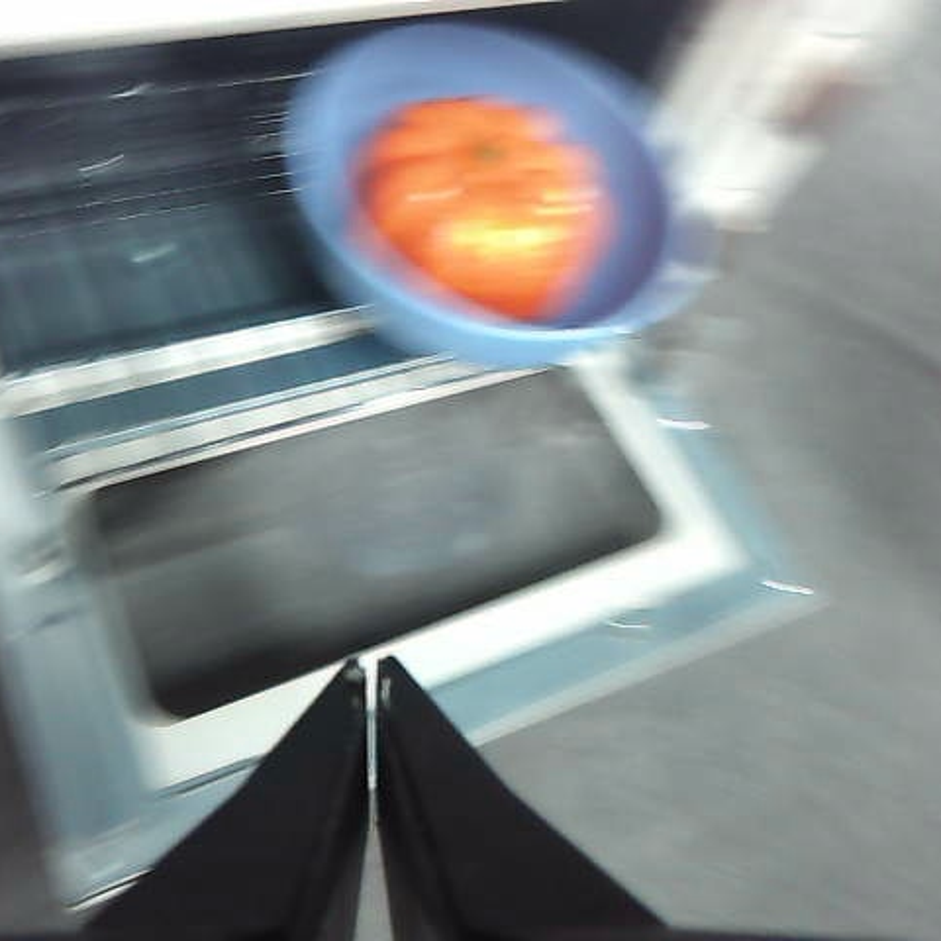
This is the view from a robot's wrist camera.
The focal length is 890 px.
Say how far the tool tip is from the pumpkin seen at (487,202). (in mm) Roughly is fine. Roughly 221 mm.
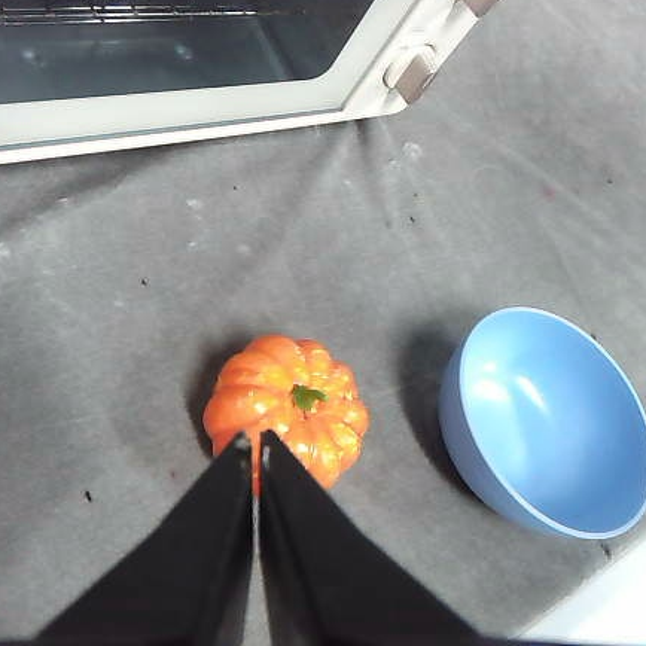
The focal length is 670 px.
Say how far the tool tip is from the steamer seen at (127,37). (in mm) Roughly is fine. Roughly 385 mm.
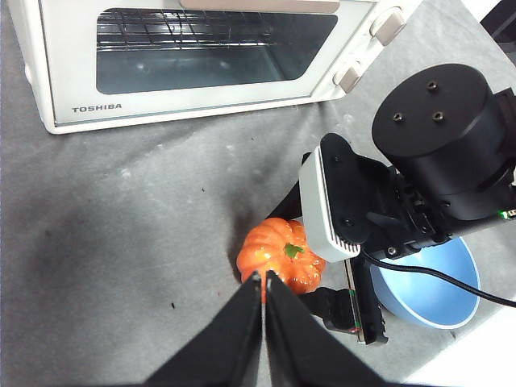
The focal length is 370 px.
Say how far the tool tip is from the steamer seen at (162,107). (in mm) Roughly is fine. Roughly 284 mm.
